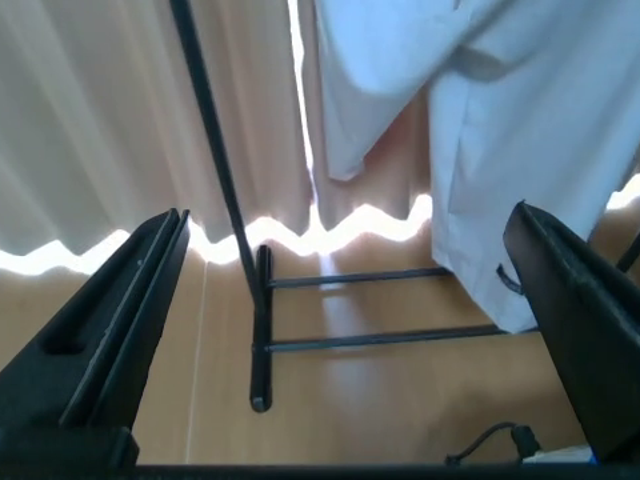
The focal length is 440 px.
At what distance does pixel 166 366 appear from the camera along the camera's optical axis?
2.979ft

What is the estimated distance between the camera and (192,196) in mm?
1022

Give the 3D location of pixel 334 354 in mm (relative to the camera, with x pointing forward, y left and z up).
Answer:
(905, -30, -237)

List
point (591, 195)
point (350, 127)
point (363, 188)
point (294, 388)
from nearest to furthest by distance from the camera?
point (591, 195)
point (350, 127)
point (294, 388)
point (363, 188)

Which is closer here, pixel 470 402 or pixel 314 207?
pixel 470 402

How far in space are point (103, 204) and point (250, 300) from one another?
42.9 cm

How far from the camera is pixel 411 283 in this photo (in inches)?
39.68

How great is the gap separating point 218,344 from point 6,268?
25.38 inches

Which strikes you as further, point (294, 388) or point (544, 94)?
point (294, 388)

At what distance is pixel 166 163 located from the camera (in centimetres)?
97.0

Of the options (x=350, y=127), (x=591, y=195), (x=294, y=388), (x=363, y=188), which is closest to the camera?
(x=591, y=195)

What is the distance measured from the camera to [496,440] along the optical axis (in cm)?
77.7

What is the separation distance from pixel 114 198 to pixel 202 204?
204mm

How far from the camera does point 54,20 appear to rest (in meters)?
0.691

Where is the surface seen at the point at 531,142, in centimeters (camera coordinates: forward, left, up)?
(50.2, -24.5, 11.4)

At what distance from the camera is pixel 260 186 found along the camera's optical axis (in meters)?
1.046

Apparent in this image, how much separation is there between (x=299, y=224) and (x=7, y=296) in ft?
2.447

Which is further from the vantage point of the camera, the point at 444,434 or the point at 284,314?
the point at 284,314

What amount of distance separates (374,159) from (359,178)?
70 mm

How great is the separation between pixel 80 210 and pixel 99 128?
272 millimetres

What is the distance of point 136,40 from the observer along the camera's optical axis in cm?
75.8

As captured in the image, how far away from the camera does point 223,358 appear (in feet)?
2.997

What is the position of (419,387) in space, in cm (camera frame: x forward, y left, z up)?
(84.8, -19.4, -28.8)
